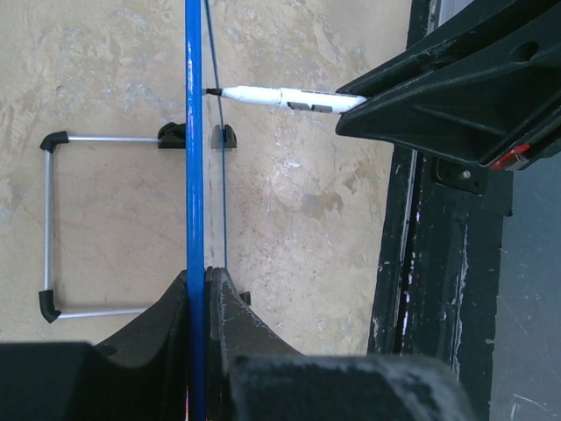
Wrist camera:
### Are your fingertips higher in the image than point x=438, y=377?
Yep.

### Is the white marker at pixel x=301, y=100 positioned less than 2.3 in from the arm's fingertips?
Nope.

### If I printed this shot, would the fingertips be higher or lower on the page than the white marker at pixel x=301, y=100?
Lower.

